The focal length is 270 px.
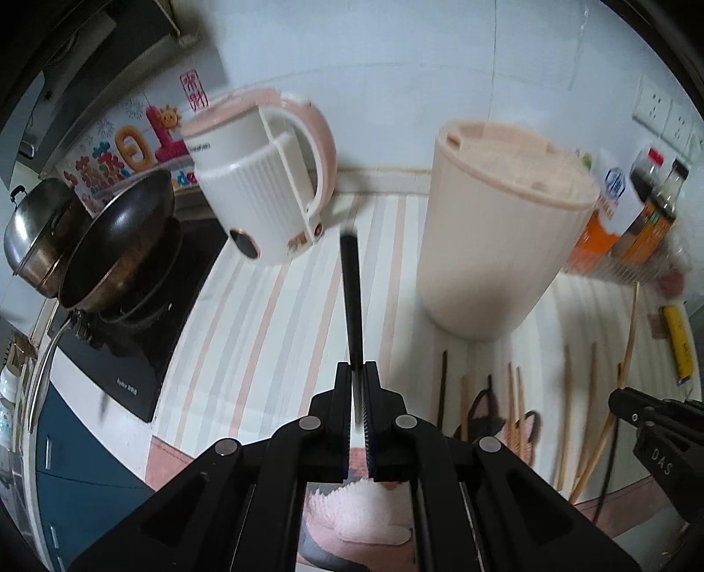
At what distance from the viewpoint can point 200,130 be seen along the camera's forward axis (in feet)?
0.696

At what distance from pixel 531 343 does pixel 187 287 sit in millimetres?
528

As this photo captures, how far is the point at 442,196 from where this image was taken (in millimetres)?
193

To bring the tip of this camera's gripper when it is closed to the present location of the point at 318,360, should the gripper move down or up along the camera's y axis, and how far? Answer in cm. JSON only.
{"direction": "down", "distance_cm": 3.7}

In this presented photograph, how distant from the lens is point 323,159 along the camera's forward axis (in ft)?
0.886

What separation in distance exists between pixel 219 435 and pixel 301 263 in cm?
26.8

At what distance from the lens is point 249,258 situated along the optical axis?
39.5 cm

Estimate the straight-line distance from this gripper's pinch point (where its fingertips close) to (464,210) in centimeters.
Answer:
13.6

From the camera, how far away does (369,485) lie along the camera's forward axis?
234 millimetres

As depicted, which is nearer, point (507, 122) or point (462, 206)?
point (462, 206)

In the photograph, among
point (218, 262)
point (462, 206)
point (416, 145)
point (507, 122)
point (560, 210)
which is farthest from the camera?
point (218, 262)

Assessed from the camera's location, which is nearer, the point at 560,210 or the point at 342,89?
the point at 560,210

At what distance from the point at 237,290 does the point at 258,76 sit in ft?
1.130

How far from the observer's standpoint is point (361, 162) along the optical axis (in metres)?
0.419

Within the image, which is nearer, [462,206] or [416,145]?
[462,206]

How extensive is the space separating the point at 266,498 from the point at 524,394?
31.1 centimetres

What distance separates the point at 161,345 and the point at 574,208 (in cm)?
52.3

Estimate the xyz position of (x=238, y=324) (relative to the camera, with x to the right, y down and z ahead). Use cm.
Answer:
(-16.1, 3.5, 35.4)

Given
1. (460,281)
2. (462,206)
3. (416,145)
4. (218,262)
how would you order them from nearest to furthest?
(462,206) < (460,281) < (416,145) < (218,262)

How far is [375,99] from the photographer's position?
313 mm

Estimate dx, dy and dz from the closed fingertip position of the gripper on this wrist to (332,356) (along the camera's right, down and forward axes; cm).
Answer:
(-2.5, 3.2, 18.6)

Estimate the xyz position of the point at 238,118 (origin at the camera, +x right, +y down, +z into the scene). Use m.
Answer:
(-0.120, -0.190, 0.217)

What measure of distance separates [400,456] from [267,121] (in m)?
0.313

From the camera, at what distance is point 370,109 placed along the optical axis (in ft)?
1.083

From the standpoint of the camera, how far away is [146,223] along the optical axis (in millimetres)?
285

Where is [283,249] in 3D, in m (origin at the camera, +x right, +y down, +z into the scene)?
(-0.102, -0.073, 0.379)

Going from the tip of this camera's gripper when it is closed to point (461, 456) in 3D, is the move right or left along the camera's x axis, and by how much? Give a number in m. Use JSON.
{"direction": "right", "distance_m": 0.031}
